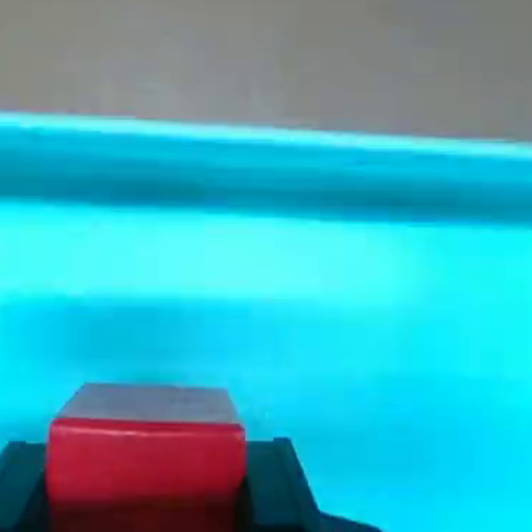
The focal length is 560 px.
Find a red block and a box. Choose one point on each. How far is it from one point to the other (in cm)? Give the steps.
Red block: at (144, 459), depth: about 12.2 cm
Box: at (417, 307), depth: about 26.0 cm
Gap across the image: about 12.0 cm
Depth gap = 26.0 - 12.2 = 13.8 cm
Total distance = sqrt(gap across the image^2 + depth gap^2) = sqrt(12.0^2 + 13.8^2) = 18.3 cm
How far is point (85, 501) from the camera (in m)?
0.123
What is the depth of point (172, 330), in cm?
25.7
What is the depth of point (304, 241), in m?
0.254
